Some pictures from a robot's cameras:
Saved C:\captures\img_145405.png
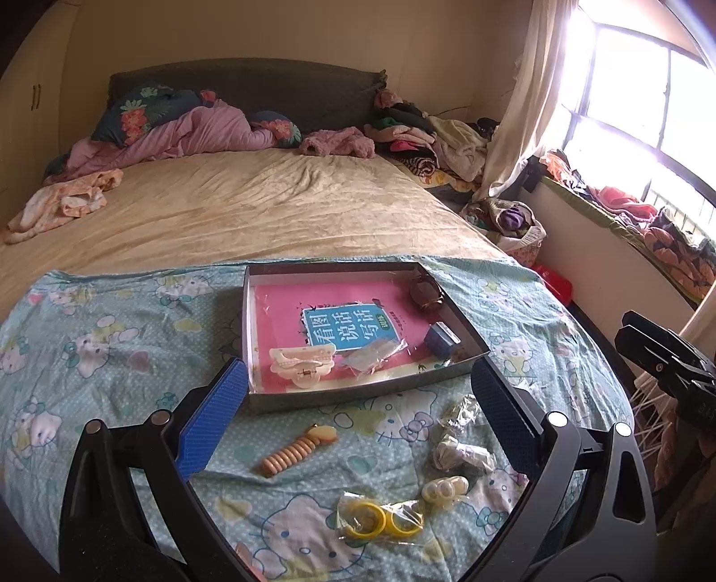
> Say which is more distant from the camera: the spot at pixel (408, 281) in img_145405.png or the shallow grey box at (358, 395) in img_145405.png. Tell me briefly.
The more distant is the spot at pixel (408, 281) in img_145405.png.
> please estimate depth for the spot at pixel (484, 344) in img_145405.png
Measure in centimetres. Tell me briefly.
It's about 34.3 centimeters away.
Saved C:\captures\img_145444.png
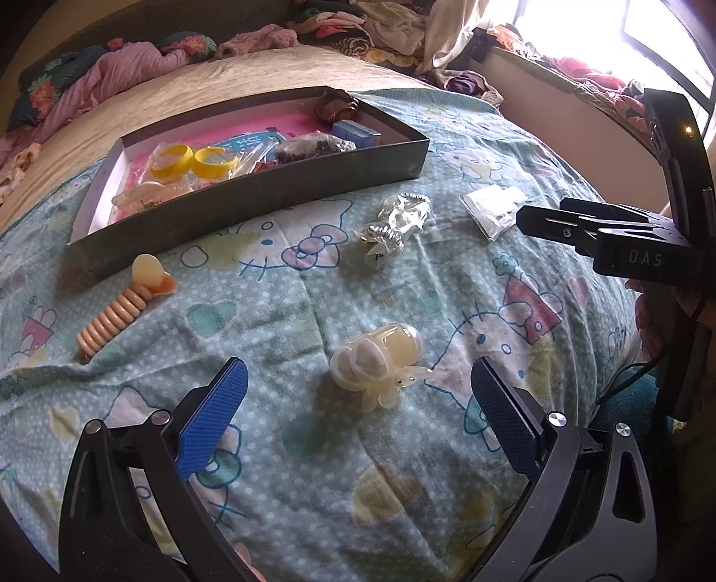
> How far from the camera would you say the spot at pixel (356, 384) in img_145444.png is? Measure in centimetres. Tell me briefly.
Close to 12.0 centimeters.
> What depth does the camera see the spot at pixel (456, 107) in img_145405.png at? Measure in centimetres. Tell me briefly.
It's 200.0 centimeters away.
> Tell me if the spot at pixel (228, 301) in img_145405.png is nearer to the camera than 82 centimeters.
Yes
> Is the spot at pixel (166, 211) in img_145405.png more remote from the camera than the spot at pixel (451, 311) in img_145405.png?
Yes
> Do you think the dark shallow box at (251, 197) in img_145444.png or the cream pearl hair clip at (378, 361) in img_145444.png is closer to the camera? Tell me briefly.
Pretty sure it's the cream pearl hair clip.
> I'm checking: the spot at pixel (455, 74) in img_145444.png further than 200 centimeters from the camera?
No
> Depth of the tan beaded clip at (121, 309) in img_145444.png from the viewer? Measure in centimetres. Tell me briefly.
Around 11.2 centimeters.
